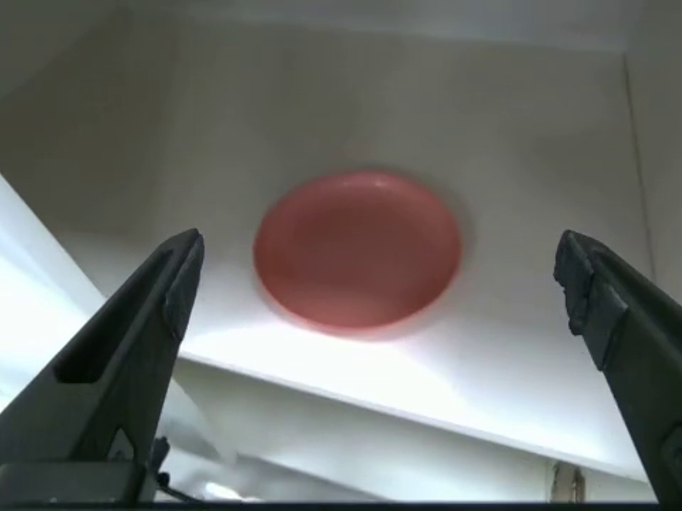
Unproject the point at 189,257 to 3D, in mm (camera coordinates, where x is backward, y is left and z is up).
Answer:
(-114, 37, -1)

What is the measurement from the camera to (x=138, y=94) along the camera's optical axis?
52.7 cm

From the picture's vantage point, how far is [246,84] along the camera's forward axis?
508mm

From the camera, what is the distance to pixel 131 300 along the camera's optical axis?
9.5 cm

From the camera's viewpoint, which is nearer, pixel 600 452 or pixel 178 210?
pixel 600 452

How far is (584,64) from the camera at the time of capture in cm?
46.5

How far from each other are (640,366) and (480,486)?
50.2cm

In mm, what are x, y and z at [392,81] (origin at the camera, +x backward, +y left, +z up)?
(-486, -55, 182)

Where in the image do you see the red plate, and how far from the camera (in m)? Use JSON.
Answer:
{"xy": [357, 251], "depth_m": 0.365}

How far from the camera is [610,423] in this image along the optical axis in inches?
11.02

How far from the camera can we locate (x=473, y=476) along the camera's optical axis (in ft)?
1.72

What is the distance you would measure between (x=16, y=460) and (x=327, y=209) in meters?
0.33

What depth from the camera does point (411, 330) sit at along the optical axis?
0.33 metres

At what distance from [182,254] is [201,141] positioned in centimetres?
38.9

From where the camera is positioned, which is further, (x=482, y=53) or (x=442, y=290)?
(x=482, y=53)

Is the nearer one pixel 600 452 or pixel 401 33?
pixel 600 452

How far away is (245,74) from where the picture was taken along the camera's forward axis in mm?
518
